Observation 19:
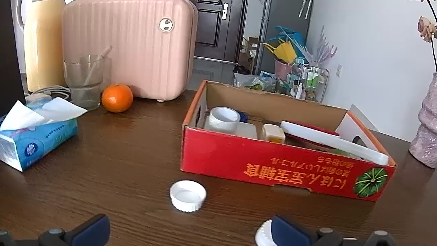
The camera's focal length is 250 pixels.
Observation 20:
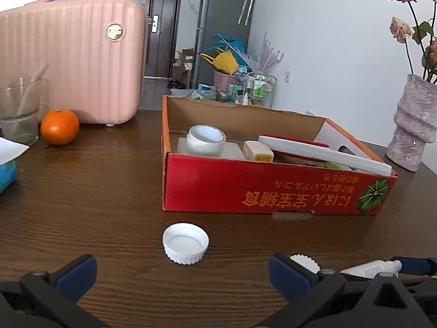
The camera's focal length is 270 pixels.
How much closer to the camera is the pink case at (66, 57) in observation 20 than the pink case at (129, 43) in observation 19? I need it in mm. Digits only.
102
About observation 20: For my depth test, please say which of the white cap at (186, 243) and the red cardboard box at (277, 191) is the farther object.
red cardboard box
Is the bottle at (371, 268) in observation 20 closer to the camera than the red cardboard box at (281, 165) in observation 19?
yes
